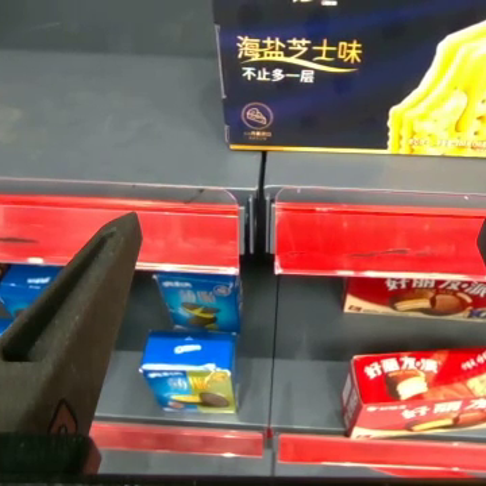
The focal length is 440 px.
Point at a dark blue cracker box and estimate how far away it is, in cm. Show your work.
Pixel: (189, 358)
Edge pixels: (139, 370), (234, 373)
Size in pixels = √((234 − 139)² + (373 − 370)²) = 95 px
Real size ≈ 9.9 cm
Distance = focal length × real size ÷ size in pixels = 440 × 9.9 ÷ 95 = 45.9 cm
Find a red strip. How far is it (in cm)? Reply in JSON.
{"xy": [335, 238], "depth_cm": 23.4}
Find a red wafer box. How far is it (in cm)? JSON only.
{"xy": [428, 392], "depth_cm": 47.0}
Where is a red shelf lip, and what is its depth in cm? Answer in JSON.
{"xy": [438, 458], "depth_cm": 53.4}
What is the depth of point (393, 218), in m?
0.226
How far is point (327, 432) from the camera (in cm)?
53.9
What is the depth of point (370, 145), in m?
0.246
